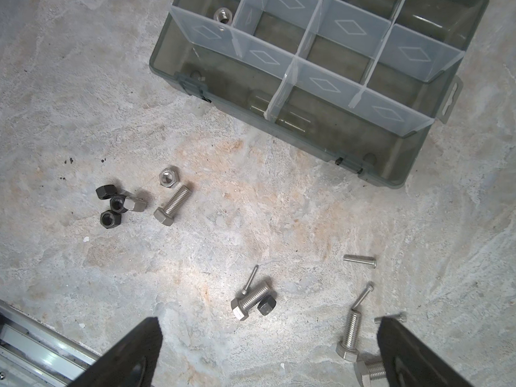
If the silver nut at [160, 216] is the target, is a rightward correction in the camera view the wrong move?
Yes
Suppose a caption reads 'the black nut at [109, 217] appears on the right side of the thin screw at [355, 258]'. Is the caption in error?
Yes
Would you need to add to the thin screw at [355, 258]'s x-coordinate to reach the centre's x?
No
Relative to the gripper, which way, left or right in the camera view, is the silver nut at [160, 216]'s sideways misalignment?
Left
